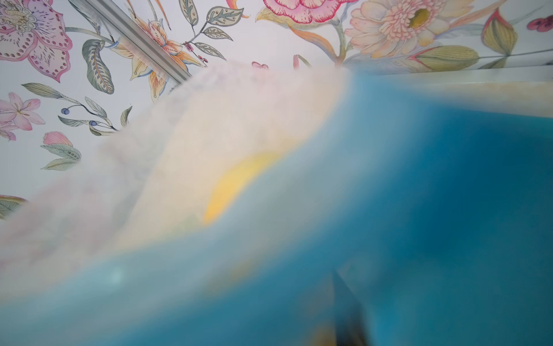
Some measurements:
Which one is less deep in the scene, the spot at pixel (x=172, y=60) or the spot at pixel (x=281, y=29)? Use a full sentence.
Answer: In this photo, of the spot at pixel (x=172, y=60) and the spot at pixel (x=281, y=29), the one closer to the camera is the spot at pixel (x=281, y=29).
Which has the larger distance to the camera, the spot at pixel (x=477, y=34) or the spot at pixel (x=244, y=55)? Use a full sentence.
Answer: Of the spot at pixel (x=477, y=34) and the spot at pixel (x=244, y=55), the more distant from the viewpoint is the spot at pixel (x=244, y=55).
What's the distance to the spot at pixel (x=443, y=27) from the camera position? A rough figure will do. Use a full sentence.
Answer: From the lens, the spot at pixel (x=443, y=27) is about 22 cm away.
From where the camera is, is the spot at pixel (x=68, y=97) the more distant one compared to the spot at pixel (x=152, y=101)? Answer yes or no.
Answer: no
Calculate the distance from the spot at pixel (x=152, y=101) to the spot at pixel (x=68, y=97). A rough figure will do. Use a full sentence.
Answer: In the real scene, the spot at pixel (x=152, y=101) and the spot at pixel (x=68, y=97) are separated by 16 cm, point to point.
